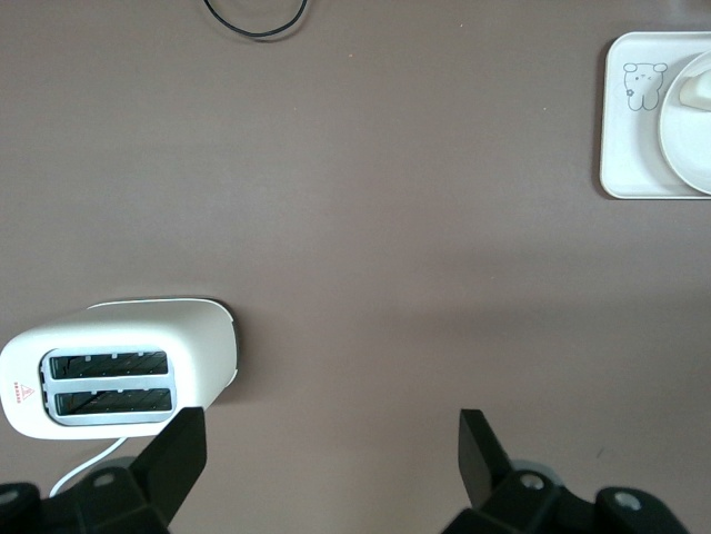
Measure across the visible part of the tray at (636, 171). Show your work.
True size ≈ 22.3 cm
Edge pixels: (655, 32), (655, 198)
Apparent size = 198 - 32 = 166 px
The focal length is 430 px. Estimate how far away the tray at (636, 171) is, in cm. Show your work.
Distance from the camera = focal length · true size / apparent size = 430 · 22.3 / 166 = 57.8 cm
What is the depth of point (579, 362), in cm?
63.1
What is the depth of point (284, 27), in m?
0.57
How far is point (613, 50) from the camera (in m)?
0.58
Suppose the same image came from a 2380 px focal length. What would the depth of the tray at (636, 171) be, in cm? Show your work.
Distance from the camera = focal length · true size / apparent size = 2380 · 22.3 / 166 = 319.7 cm
